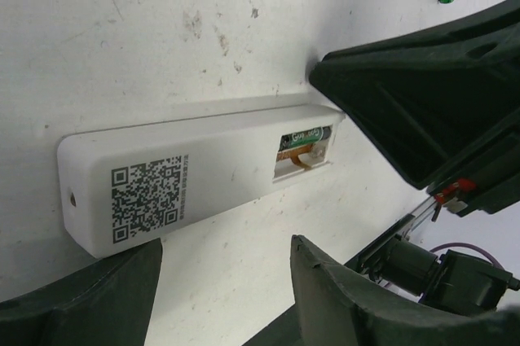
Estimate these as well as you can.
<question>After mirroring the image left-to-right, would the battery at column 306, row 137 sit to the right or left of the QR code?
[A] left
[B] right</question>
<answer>A</answer>
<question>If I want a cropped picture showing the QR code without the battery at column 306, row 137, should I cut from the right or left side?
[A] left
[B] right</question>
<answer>B</answer>
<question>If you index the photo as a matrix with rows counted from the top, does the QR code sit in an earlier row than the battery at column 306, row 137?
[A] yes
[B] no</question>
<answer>B</answer>
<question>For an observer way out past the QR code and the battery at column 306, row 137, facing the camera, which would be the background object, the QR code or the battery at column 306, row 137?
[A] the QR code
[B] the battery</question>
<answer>A</answer>
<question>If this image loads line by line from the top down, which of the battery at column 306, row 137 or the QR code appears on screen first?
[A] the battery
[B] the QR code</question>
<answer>A</answer>
